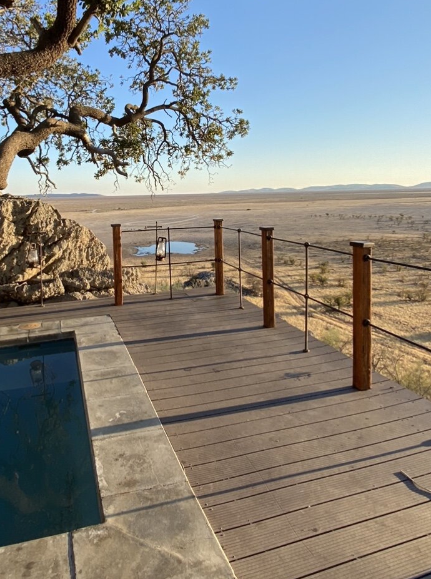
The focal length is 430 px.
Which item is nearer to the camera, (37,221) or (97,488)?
(97,488)

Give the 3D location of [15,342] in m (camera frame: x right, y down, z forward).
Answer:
(-2.50, 0.62, 5.28)

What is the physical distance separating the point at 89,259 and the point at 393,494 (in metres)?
7.39

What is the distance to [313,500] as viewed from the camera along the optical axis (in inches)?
111

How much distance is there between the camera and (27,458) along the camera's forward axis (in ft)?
12.1

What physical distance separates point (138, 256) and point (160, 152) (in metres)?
11.6

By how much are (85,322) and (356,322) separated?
352 centimetres

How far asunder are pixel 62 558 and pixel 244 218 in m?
37.9

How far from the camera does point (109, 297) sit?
7.41 m

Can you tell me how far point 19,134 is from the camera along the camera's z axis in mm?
5020

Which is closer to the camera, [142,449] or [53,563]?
[53,563]

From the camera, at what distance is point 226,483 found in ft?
9.61

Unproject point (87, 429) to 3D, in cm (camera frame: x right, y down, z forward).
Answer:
(-104, 106, 358)

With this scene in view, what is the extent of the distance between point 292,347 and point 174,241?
1949 centimetres

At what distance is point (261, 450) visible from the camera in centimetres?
327

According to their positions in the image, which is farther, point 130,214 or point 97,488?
point 130,214

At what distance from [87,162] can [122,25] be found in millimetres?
2462

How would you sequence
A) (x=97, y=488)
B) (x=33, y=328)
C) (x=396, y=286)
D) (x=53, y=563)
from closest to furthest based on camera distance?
1. (x=53, y=563)
2. (x=97, y=488)
3. (x=33, y=328)
4. (x=396, y=286)

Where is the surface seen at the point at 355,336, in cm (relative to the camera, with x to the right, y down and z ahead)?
(118, 35, 408)

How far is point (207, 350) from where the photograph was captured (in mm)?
4989

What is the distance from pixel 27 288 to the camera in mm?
7821

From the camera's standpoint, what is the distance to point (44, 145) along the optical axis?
279 inches

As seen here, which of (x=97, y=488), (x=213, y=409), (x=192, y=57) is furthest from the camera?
(x=192, y=57)
